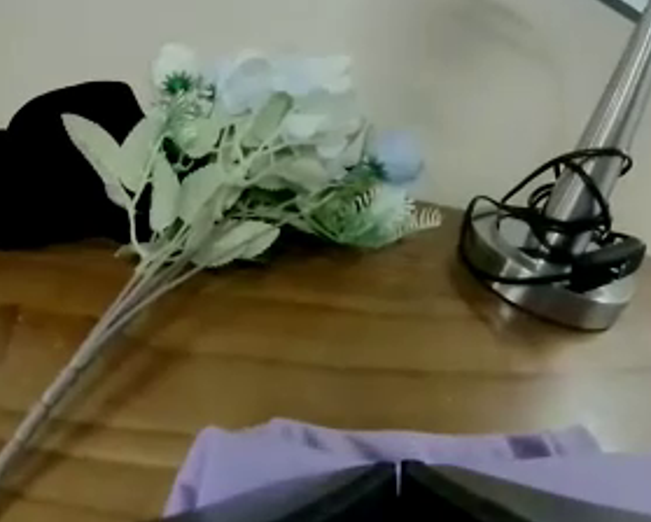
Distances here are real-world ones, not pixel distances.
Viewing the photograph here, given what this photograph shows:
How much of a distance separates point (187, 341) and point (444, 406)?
4.66 inches

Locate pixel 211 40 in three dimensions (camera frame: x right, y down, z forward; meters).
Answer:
(-0.103, -0.189, 0.282)

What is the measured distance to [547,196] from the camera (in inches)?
9.59

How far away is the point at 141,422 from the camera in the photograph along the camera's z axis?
119 millimetres

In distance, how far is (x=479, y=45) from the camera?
0.273m

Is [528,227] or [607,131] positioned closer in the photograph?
[607,131]

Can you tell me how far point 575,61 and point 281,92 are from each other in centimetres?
29.6

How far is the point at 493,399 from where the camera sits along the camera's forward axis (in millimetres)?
145

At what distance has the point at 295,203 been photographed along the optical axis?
20.2 centimetres

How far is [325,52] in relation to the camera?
0.285 m

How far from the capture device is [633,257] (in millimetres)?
177

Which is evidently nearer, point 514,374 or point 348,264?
point 514,374

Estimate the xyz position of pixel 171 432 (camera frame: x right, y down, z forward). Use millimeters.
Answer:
(-58, 61, 117)

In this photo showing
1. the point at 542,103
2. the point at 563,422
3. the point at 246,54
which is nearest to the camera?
the point at 563,422

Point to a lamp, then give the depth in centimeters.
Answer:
(570,262), 19.8 centimeters

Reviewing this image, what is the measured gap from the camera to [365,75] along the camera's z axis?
11.54 inches

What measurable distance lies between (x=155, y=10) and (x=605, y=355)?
0.443m

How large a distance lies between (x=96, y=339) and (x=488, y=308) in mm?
208
